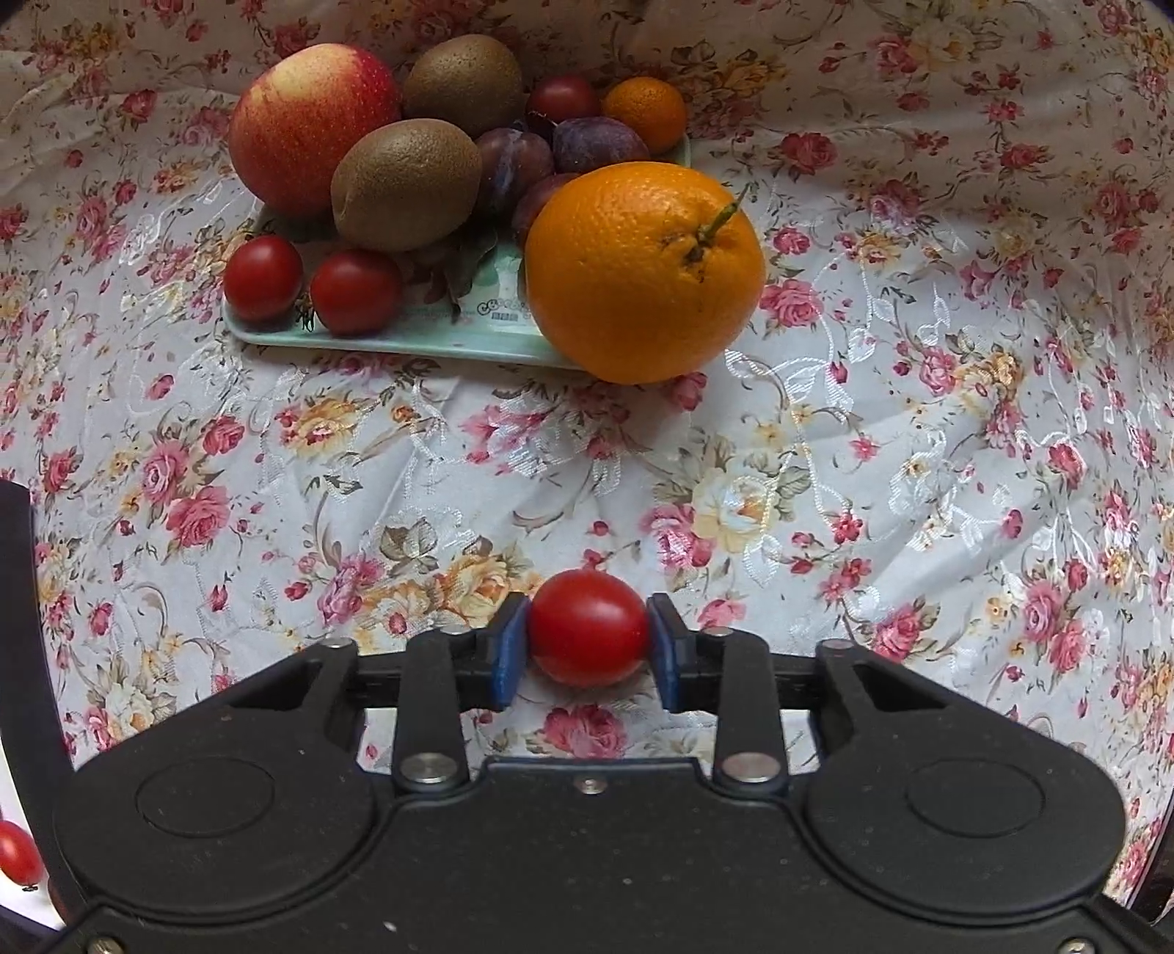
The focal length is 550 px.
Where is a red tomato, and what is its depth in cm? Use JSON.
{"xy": [588, 624], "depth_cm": 13.1}
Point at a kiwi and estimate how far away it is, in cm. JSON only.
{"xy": [467, 81], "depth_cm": 16.3}
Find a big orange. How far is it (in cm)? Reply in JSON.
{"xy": [646, 269], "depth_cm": 11.8}
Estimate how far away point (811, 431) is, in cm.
18.2
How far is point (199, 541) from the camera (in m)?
0.159
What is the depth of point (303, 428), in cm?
17.2
